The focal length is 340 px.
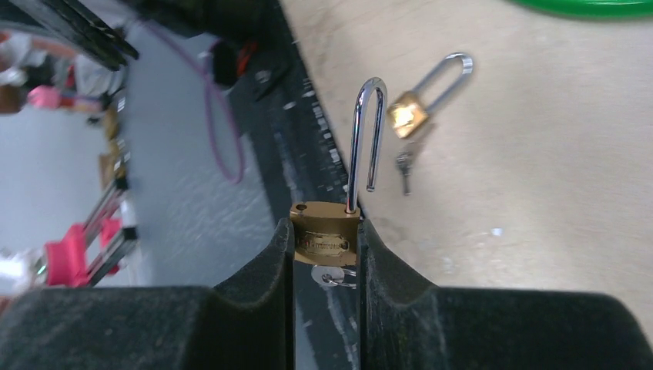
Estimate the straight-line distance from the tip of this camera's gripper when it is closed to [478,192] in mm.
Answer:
139

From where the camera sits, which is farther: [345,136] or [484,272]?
[345,136]

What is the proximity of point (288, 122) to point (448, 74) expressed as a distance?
17.8 cm

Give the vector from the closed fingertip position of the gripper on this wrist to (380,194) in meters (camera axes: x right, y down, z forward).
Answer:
(0.044, -0.012, 0.144)

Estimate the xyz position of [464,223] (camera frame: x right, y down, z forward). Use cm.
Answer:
(9.7, 2.4, 24.5)

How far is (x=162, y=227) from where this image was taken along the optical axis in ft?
1.893

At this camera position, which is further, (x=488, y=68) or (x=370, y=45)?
(x=370, y=45)

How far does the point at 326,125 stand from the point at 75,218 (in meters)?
2.607

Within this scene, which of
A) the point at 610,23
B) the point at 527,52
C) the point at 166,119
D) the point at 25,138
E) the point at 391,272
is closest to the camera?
the point at 391,272

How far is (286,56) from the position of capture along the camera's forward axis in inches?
14.37

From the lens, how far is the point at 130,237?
646 mm

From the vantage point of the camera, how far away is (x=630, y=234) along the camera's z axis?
0.184 meters

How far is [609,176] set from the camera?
7.49 inches

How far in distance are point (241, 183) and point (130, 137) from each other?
40.1 cm

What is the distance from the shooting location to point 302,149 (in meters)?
0.354

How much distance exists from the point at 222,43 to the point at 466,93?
0.340 metres

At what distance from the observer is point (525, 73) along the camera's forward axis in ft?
0.715

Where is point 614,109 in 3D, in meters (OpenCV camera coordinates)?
(0.161, -0.046, 0.188)

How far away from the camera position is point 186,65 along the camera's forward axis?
0.522 meters

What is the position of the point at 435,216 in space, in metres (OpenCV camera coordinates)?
(0.080, 0.021, 0.260)

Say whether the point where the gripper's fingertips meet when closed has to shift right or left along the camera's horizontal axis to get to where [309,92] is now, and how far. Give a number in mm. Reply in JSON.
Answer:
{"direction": "left", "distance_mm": 23}

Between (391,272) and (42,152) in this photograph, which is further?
(42,152)

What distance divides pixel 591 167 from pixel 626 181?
18 mm

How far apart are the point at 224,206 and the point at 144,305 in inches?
17.03

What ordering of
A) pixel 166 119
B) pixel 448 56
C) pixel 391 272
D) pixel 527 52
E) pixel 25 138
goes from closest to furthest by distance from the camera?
pixel 391 272 < pixel 527 52 < pixel 448 56 < pixel 166 119 < pixel 25 138

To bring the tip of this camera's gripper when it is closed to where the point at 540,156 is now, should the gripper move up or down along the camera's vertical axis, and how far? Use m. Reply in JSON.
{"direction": "up", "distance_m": 0.037}

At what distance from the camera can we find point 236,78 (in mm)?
427
